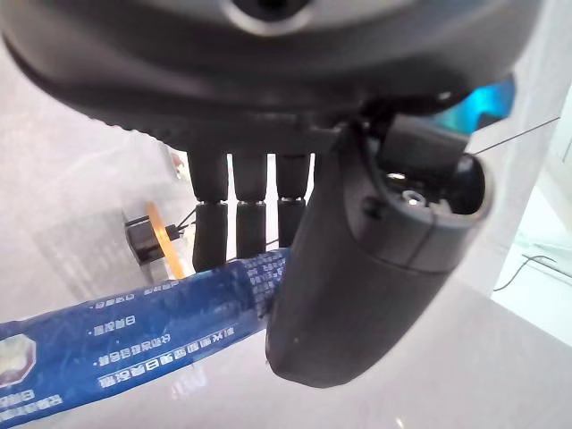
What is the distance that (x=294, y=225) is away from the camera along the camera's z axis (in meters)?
0.136

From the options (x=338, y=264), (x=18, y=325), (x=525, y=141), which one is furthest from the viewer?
(x=525, y=141)

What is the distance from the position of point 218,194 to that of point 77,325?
81mm

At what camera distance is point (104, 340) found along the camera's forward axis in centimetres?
8.8

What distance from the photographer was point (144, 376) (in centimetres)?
9.2

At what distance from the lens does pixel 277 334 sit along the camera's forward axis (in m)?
0.092

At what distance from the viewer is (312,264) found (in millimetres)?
70

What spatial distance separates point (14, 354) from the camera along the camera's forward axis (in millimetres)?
81

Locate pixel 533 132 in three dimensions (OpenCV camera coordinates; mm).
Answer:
(732, -273, 802)

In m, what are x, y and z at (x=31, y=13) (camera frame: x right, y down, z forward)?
(-0.042, -0.035, 0.043)

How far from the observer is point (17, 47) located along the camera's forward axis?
0.162ft

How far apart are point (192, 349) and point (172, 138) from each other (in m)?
0.073

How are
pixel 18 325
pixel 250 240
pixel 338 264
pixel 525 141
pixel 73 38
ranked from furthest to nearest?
pixel 525 141
pixel 250 240
pixel 18 325
pixel 338 264
pixel 73 38

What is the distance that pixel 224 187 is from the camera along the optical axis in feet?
0.474

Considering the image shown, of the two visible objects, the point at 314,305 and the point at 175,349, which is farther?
the point at 175,349

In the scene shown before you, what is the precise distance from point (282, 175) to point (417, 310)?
8.9 centimetres

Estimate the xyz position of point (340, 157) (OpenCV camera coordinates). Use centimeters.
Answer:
(1.2, -1.4, 5.8)

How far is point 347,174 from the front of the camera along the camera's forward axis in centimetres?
5.7

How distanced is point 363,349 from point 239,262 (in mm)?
59

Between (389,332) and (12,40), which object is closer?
(12,40)

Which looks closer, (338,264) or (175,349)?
(338,264)

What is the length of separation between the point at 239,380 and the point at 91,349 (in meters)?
0.690

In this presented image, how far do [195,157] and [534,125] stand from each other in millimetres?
1066
